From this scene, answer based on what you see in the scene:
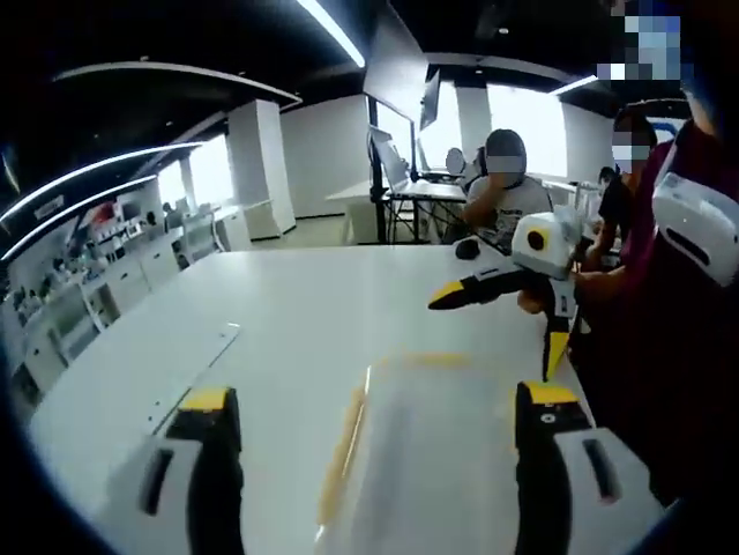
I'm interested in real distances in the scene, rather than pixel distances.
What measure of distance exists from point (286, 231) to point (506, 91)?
5.107 metres

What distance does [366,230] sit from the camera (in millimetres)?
2468

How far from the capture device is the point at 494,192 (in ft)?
3.141

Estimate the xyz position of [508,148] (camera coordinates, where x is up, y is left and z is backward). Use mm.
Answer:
(543, -571, -812)

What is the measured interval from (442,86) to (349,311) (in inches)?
192.30

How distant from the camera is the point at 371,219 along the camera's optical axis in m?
2.381

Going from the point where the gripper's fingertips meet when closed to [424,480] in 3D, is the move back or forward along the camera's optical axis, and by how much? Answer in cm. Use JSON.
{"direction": "forward", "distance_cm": 4.7}

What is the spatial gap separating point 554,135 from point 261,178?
5723 mm

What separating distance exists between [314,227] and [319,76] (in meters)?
2.850

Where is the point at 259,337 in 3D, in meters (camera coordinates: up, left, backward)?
(-0.111, 0.212, -0.404)

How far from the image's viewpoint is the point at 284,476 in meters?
0.177

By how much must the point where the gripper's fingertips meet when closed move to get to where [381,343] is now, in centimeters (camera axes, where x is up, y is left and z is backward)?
(-5.5, -1.4, -24.6)

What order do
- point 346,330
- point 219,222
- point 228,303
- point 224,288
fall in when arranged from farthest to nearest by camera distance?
1. point 219,222
2. point 224,288
3. point 228,303
4. point 346,330

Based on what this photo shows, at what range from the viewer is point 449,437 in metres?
0.213

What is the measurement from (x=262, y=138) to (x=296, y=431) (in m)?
4.462

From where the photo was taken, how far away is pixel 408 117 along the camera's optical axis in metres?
0.891

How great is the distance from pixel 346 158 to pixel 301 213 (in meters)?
1.473

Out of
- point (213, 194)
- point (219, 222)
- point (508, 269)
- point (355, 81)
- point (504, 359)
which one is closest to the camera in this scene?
point (508, 269)

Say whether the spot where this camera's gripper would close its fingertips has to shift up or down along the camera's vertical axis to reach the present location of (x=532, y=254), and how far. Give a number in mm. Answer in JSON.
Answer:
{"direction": "up", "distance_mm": 76}

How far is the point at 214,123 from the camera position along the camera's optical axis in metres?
3.521

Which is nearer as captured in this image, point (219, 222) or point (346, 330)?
point (346, 330)

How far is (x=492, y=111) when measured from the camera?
11.309ft

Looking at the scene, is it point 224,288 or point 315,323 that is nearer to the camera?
point 315,323

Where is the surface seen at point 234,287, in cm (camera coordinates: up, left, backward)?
(-3.0, 39.2, -60.6)

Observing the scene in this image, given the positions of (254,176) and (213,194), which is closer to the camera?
(254,176)

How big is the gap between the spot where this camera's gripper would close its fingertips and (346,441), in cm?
16.6

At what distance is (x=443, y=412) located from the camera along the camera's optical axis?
9.66 inches
